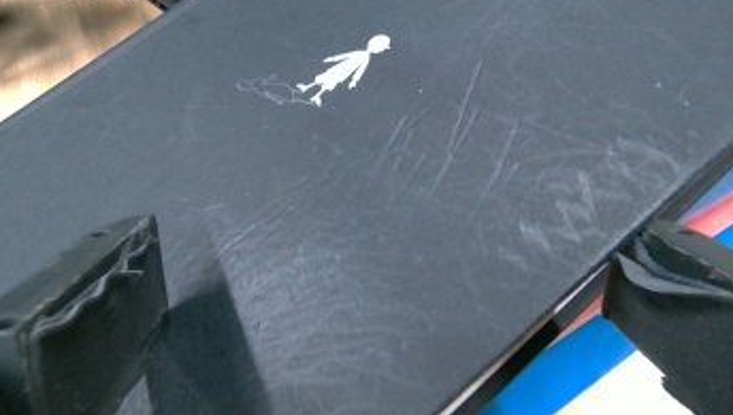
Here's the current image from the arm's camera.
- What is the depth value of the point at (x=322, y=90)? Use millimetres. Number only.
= 116
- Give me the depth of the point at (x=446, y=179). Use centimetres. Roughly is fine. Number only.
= 9
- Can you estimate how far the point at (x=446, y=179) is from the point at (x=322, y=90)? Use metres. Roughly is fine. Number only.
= 0.04
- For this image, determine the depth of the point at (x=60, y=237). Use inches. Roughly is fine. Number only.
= 4
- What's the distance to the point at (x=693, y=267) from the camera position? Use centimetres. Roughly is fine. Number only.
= 7
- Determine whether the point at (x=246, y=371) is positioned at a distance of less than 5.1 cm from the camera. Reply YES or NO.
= NO
